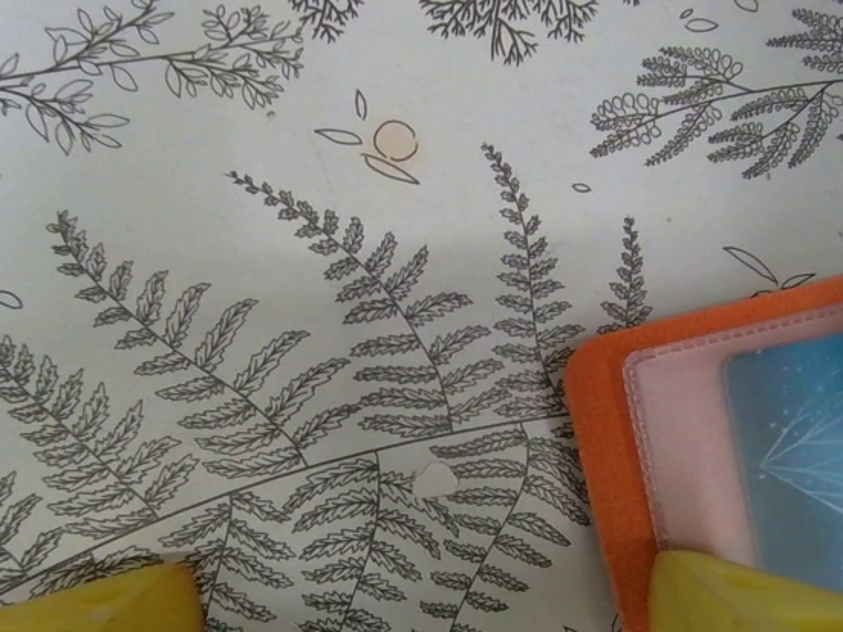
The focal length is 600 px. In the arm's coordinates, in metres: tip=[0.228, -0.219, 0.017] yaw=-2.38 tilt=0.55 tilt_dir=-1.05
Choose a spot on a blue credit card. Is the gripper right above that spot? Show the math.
Blue credit card: pixel (810, 401)
Spot straight below the gripper: (416, 577)
Offset right in the picture ≈ 0.065 m
Offset up in the picture ≈ 0.028 m
Picture right, in the arm's axes = (cos(yaw), sin(yaw)) = (cos(-2.38), sin(-2.38)) = (-0.724, -0.690)
Picture up, in the arm's axes = (-sin(yaw), cos(yaw)) = (0.690, -0.724)
Move = offset right * picture right + offset up * picture up = 0.065 * (-0.724, -0.690) + 0.028 * (0.690, -0.724) = (-0.028, -0.065) m
New position = tip + move = (0.228, -0.219) + (-0.028, -0.065) = (0.200, -0.284) m
Distance to move = sqrt((-0.028)^2 + (-0.065)^2) = 0.071 m
Lined up (within 0.02 m)? 0.071 >= 0.02, so no
